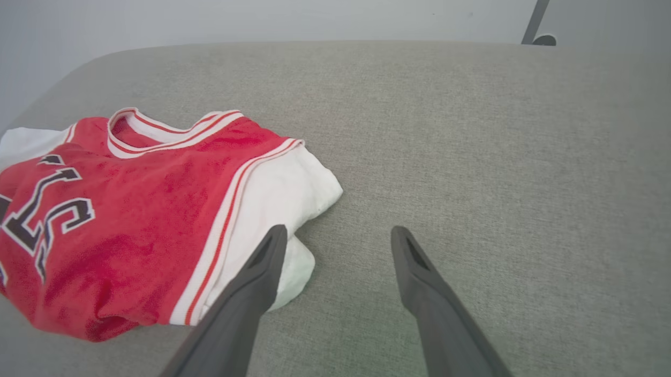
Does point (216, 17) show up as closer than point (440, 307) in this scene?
No

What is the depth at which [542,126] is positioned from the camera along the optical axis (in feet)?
0.726

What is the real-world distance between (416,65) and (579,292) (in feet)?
0.824

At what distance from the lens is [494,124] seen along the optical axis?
0.228 meters

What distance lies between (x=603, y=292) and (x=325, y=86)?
280 millimetres

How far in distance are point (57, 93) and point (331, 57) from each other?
48.4 centimetres

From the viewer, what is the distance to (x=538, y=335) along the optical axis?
148 millimetres

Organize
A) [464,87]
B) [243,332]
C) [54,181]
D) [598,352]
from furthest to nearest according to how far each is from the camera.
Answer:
1. [464,87]
2. [54,181]
3. [598,352]
4. [243,332]

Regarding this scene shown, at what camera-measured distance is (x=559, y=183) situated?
0.191 m

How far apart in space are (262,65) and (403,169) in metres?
0.245

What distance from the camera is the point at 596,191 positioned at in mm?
185

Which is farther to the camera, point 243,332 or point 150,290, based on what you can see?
point 150,290

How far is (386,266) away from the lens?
0.582 ft

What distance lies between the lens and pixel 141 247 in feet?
0.569

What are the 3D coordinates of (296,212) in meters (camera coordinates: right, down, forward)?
(-0.027, 0.016, 0.182)

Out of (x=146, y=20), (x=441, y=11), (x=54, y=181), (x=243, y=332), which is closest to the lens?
(x=243, y=332)

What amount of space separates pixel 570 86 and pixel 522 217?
17.1 centimetres

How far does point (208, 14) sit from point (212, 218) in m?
0.613

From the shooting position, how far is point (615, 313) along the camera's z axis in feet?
0.480

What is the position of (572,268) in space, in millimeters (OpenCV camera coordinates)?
(148, 50, 161)

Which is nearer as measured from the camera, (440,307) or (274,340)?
(440,307)

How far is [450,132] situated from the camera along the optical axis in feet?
0.749

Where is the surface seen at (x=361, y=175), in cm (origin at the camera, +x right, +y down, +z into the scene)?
(2.1, -1.1, 21.5)
